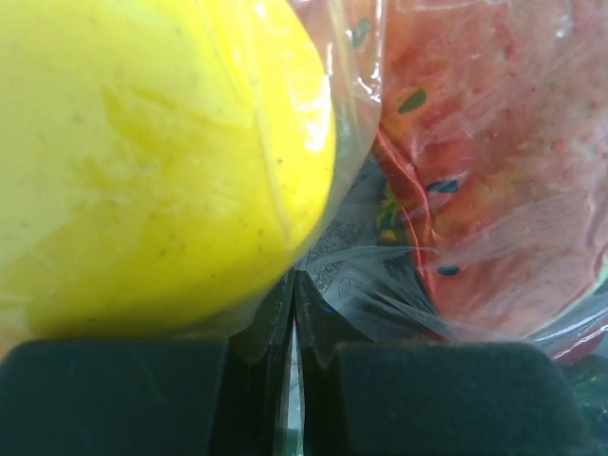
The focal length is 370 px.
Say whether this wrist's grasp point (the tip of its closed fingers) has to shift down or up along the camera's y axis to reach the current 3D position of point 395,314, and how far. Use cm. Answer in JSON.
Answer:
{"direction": "down", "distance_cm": 2.1}

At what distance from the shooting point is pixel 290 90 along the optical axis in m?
0.106

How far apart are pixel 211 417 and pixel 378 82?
0.149 meters

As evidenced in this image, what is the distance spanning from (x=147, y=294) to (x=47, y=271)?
2.6 cm

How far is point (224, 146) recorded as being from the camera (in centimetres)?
10.1

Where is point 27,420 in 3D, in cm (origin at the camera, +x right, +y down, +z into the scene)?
(-2.1, 1.5, 2.9)

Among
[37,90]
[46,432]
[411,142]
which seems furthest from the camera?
[411,142]

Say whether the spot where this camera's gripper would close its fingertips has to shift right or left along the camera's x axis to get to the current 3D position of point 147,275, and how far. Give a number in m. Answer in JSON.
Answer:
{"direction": "left", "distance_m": 0.041}

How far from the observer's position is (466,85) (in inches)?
6.30

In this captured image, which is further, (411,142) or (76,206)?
(411,142)

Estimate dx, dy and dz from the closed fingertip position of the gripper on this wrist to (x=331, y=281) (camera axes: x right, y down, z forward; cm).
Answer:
(1.7, 0.5, 1.8)

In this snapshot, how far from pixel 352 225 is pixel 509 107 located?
89 mm

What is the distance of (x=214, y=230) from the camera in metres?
0.105

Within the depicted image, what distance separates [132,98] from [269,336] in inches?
2.63

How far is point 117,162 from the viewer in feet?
0.310

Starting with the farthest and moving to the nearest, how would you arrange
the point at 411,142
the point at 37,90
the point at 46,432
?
1. the point at 411,142
2. the point at 37,90
3. the point at 46,432

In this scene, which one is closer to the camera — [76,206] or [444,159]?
[76,206]

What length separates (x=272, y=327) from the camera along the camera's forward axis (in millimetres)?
86

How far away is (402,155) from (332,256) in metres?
0.053

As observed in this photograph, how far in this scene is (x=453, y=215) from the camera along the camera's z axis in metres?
0.167

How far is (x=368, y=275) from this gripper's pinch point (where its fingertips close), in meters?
0.040

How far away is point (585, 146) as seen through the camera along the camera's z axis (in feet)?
0.563

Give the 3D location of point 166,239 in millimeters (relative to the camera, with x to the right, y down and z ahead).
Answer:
(-35, 2, 102)

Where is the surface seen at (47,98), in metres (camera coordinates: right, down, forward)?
(-0.060, -0.032, 0.089)

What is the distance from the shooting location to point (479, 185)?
0.553ft

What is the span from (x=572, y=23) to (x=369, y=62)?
0.324 ft

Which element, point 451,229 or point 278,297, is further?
point 451,229
